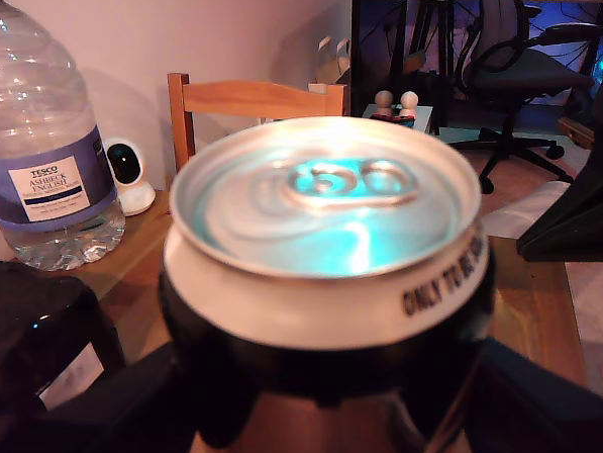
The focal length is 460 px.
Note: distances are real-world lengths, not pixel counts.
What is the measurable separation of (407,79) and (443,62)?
32.9 cm

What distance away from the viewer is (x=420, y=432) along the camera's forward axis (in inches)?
3.05

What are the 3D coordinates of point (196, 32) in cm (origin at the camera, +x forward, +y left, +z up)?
(101.3, 23.0, 42.4)

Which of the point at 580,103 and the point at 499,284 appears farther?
the point at 580,103

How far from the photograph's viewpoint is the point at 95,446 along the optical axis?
74 mm

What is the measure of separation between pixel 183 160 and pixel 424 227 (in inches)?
33.59

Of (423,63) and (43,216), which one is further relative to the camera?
(423,63)

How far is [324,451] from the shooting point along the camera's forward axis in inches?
2.91

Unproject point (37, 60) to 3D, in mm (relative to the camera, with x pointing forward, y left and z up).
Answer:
(527, 299, 188)

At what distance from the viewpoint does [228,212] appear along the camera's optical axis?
0.249 ft

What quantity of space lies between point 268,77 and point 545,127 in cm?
198.2

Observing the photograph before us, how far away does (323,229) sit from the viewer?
0.073 metres

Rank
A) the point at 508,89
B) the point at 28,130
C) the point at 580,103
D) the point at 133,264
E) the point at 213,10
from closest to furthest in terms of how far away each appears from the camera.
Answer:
the point at 28,130, the point at 133,264, the point at 213,10, the point at 508,89, the point at 580,103

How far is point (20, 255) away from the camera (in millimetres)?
616

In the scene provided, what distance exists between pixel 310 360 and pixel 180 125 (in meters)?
0.846

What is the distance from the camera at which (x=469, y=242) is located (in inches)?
2.98

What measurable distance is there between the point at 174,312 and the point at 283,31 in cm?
148.7

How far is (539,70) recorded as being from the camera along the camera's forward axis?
2048 mm

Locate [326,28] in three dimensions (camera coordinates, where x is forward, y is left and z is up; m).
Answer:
(1.795, -0.099, 0.772)

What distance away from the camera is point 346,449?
0.242ft

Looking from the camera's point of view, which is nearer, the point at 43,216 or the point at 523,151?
the point at 43,216

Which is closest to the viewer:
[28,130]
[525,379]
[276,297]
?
[276,297]

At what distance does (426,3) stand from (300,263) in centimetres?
296.5
